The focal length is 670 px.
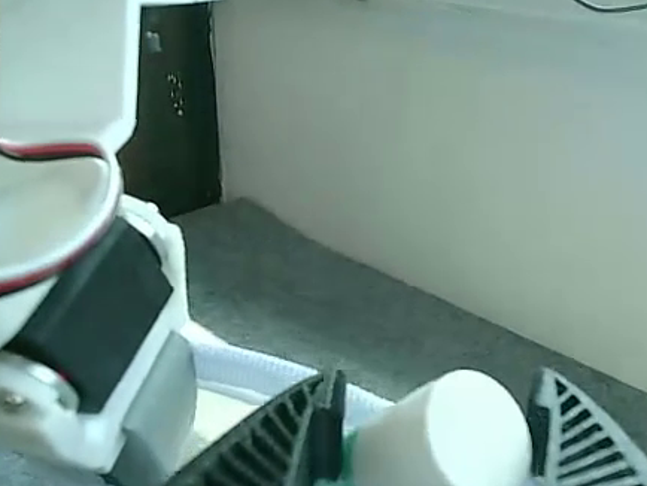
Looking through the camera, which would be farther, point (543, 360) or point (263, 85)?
point (263, 85)

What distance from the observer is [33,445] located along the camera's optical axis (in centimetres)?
12.4

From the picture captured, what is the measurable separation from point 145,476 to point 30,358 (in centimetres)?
4.8

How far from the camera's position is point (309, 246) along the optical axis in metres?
0.642

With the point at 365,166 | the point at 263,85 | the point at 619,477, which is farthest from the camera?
the point at 263,85

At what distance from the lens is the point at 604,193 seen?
0.423 metres

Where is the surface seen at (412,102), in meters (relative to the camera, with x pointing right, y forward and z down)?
(0.068, 0.515, -0.108)

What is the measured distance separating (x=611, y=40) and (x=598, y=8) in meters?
0.031

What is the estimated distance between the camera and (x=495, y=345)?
49.2 cm

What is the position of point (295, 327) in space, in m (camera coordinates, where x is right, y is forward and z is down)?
(-0.021, 0.516, 0.064)

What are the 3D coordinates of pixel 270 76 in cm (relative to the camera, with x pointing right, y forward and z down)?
(-4.7, 62.7, -15.1)

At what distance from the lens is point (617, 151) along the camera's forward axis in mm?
406

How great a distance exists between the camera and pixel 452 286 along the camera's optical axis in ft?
1.801

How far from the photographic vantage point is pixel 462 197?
51.0 centimetres

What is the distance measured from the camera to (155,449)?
15.3 centimetres

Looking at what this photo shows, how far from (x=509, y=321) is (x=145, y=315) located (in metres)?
0.420

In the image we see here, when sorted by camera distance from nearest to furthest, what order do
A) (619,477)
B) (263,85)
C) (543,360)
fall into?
(619,477)
(543,360)
(263,85)

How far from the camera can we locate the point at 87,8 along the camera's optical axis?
15.0 cm

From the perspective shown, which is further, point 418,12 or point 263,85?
point 263,85

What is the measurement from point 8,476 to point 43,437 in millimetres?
301

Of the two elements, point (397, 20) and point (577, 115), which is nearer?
point (577, 115)

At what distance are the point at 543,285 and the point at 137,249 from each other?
399mm

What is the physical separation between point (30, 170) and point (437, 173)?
1.360 feet
